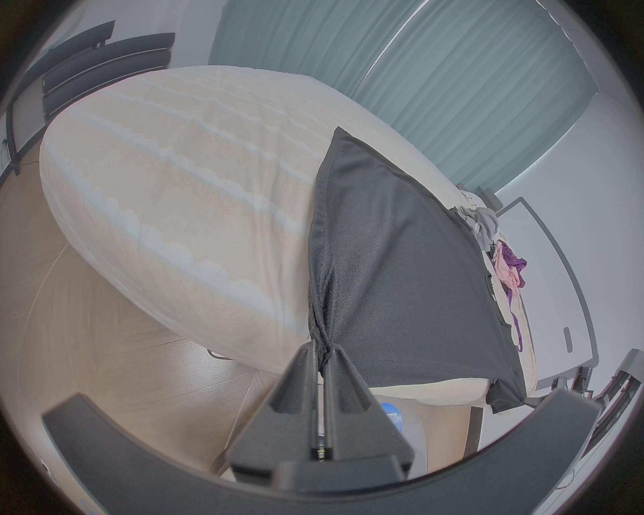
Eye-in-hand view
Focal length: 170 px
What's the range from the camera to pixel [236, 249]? 122 mm
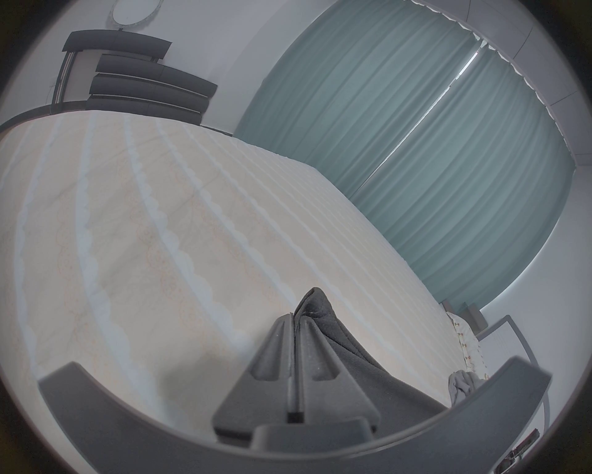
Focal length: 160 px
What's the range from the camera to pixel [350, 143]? 1203 mm
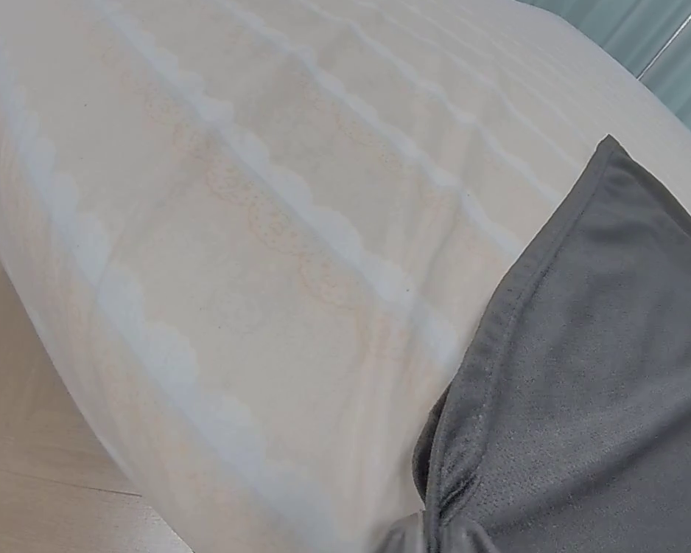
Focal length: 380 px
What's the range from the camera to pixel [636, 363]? 146 mm
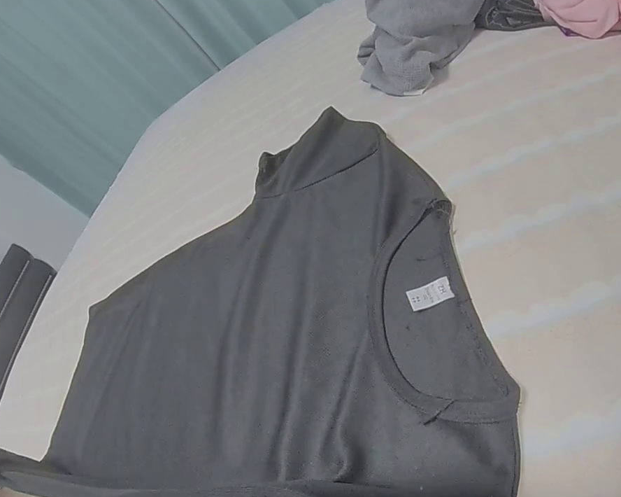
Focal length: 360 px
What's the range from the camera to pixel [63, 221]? 2407 mm
